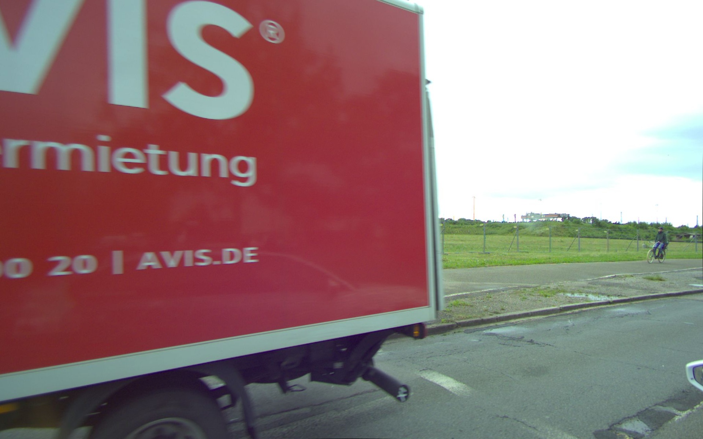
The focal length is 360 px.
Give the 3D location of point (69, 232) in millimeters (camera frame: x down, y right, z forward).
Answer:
(45, -1237, 1565)

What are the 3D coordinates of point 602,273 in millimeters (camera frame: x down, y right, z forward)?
(1831, 9247, 13407)

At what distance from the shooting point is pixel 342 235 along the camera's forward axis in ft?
7.26

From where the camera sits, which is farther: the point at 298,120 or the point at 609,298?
the point at 609,298

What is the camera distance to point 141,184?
5.67ft

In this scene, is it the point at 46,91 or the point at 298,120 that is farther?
the point at 298,120

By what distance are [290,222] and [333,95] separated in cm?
80

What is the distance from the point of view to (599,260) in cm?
1782

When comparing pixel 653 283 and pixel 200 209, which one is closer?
pixel 200 209

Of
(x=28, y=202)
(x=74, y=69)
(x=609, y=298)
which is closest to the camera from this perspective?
(x=28, y=202)

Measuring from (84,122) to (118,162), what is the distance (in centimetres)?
21

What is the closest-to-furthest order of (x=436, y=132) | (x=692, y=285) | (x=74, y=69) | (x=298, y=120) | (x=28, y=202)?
(x=28, y=202) < (x=74, y=69) < (x=298, y=120) < (x=436, y=132) < (x=692, y=285)

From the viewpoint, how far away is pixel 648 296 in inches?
362

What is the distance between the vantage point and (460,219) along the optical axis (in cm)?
271

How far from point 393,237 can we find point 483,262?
876mm

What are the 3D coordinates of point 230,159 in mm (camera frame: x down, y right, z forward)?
(-319, -657, 1907)

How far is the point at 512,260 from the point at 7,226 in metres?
3.09

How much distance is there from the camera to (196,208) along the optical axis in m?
1.83

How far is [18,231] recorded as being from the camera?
1476 mm

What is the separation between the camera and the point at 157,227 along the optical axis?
68.5 inches

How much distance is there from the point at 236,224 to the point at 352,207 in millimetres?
716

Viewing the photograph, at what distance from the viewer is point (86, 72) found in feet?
5.32

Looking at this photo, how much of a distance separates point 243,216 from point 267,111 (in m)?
0.58
